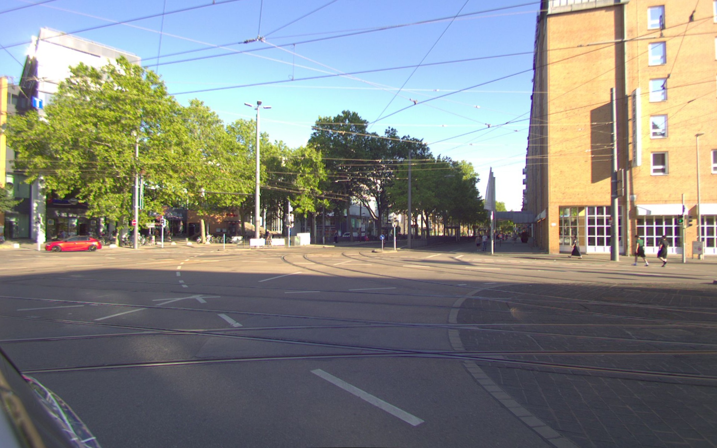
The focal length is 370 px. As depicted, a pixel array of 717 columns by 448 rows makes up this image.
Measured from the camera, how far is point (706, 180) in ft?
89.7

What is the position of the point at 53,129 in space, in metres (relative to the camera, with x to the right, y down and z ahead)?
(-27.65, -8.37, 34.36)

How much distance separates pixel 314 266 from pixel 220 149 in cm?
3804

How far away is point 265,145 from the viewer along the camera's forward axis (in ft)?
201

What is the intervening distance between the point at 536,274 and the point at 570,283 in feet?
10.4

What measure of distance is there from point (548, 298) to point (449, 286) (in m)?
2.90

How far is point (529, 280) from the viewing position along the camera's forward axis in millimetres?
13010

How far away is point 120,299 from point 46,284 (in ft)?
15.2

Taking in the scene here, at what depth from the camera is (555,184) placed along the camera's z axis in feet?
99.1

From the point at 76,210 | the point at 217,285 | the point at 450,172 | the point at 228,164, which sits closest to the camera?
the point at 217,285

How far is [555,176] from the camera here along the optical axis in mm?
30243

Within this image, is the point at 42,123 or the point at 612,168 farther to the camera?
the point at 42,123

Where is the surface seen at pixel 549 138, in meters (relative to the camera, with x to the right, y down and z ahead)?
(16.07, -6.69, 30.48)

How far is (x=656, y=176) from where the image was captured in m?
28.3

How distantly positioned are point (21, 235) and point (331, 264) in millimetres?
62999

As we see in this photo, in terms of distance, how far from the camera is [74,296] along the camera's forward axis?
9.05m

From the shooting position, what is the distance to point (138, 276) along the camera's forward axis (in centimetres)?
1342

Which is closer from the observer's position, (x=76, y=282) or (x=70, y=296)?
(x=70, y=296)

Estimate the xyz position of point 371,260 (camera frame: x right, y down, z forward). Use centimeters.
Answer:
(118, 229, 2364)

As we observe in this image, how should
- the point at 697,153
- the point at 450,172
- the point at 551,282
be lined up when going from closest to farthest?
1. the point at 551,282
2. the point at 697,153
3. the point at 450,172

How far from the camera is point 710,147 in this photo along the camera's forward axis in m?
27.3

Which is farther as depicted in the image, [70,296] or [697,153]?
[697,153]

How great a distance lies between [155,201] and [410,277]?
39.8m
